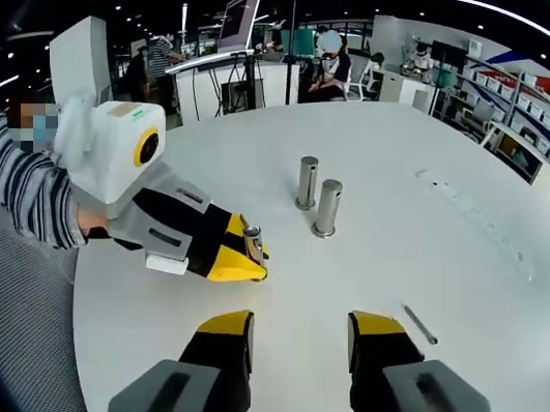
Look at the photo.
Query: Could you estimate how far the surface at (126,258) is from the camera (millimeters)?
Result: Around 214 millimeters.
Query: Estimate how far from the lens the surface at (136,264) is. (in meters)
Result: Around 0.208 meters.
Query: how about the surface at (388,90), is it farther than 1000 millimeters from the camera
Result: Yep.
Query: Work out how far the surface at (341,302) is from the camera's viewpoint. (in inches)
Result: Around 7.0 inches.
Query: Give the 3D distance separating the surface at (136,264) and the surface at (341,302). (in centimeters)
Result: Around 22.3 centimeters.
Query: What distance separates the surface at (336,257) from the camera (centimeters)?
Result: Around 21.8 centimeters.
